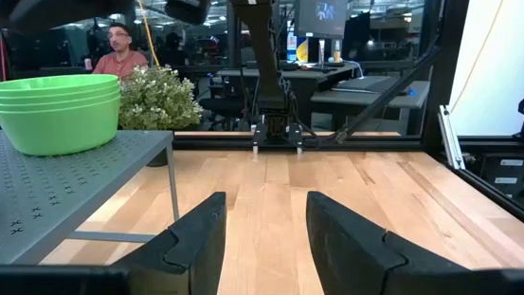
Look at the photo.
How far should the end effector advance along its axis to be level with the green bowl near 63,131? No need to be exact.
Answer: 17 cm.
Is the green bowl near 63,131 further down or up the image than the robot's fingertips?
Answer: Up.
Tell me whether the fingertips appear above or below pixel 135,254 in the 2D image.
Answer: Above.
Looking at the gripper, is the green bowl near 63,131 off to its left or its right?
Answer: Left.
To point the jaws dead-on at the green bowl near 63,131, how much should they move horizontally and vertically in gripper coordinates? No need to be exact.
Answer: 17 cm to the left, 2 cm down.
